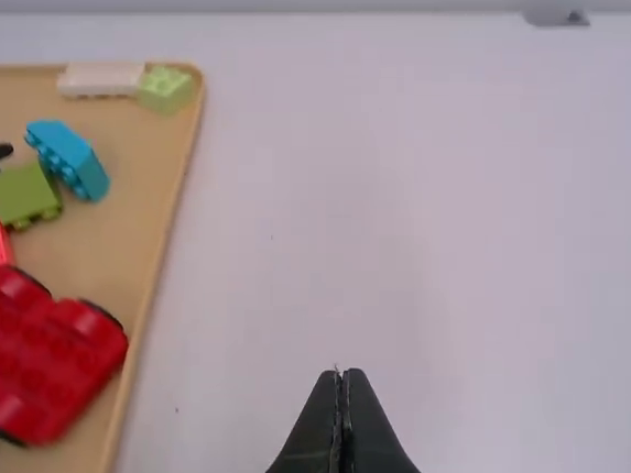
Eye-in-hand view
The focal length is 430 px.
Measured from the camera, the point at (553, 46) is 0.407m away.
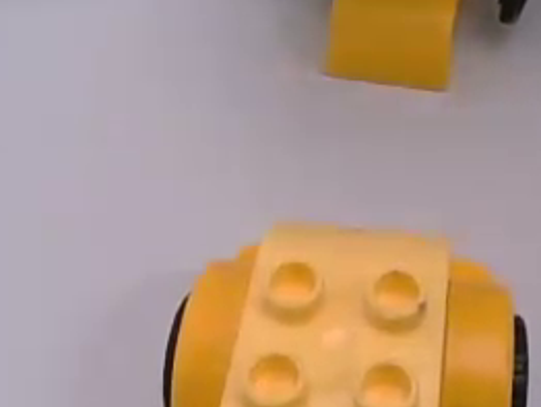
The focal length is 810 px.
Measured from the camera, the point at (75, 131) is 0.211m away.
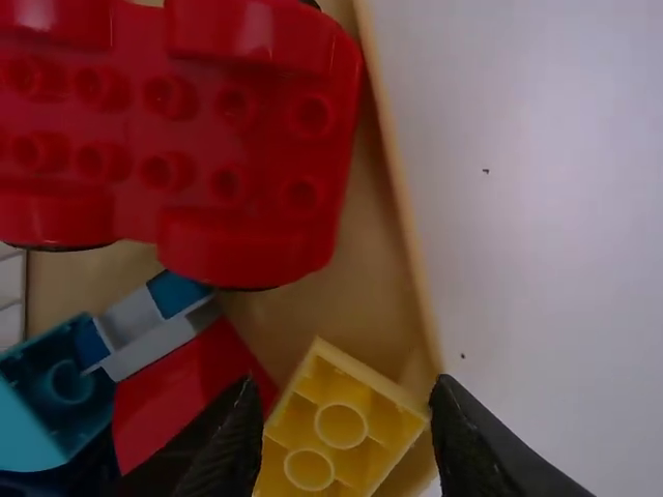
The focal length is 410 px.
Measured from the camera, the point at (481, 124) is 0.100m away.
